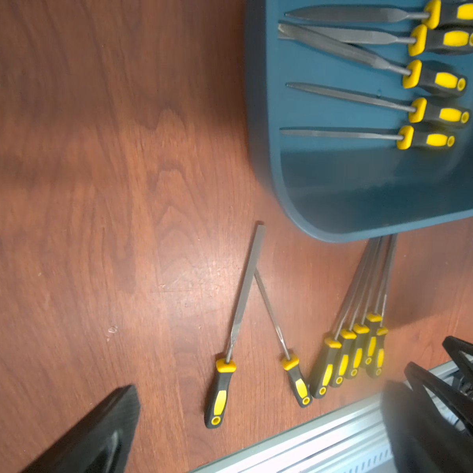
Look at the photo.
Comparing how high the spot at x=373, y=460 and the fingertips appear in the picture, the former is lower.
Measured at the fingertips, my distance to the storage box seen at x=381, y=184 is 19.8 cm.
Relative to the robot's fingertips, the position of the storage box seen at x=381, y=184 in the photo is higher.
